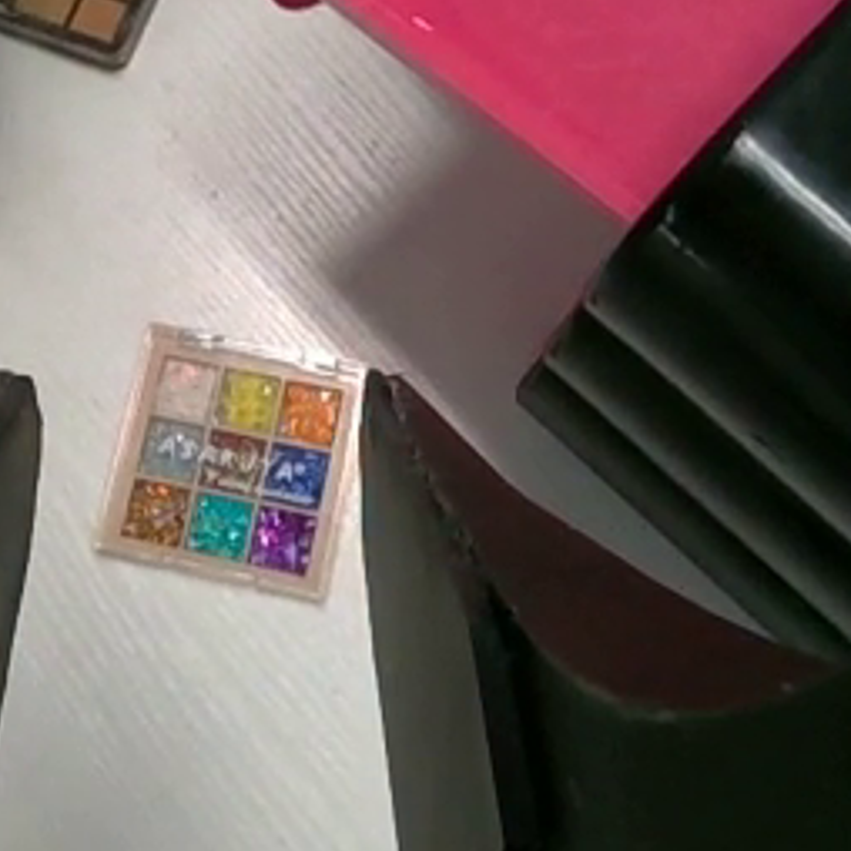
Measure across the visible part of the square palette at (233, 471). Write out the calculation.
Physical span: about 6.9 cm
Opposite edges: (210, 575), (260, 350)
Apparent span = sqrt((260 - 210)^2 + (575 - 350)^2) = 230 px
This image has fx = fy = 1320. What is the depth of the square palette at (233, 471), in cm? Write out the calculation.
Distance from the camera = focal length * physical span / apparent span = 1320 * 6.9 / 230 = 39.6 cm
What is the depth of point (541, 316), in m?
0.404
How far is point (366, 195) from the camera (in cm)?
41.8
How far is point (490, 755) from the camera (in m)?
0.074
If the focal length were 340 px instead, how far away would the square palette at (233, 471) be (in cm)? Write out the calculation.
Distance from the camera = focal length * physical span / apparent span = 340 * 6.9 / 230 = 10.2 cm
